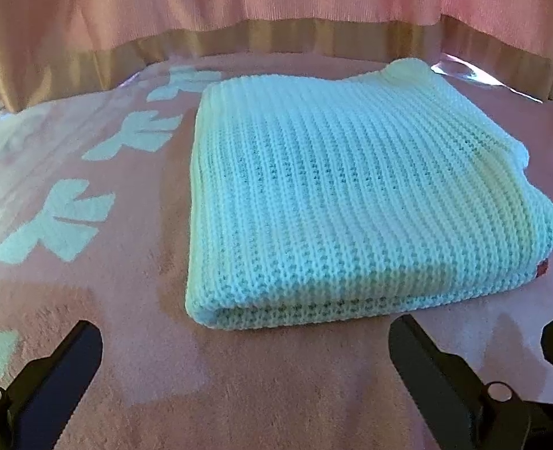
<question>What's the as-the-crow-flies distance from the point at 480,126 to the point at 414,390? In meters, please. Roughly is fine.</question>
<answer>around 0.20 meters</answer>
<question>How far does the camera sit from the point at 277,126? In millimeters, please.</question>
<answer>around 223 millimeters</answer>
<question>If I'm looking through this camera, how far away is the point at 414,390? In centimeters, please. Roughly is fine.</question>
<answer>around 9 centimeters</answer>
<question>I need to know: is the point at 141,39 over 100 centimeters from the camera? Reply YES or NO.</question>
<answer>NO</answer>
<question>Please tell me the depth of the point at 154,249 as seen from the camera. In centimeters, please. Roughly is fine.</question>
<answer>around 24 centimeters</answer>
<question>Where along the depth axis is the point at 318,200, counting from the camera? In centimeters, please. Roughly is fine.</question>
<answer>around 19 centimeters</answer>
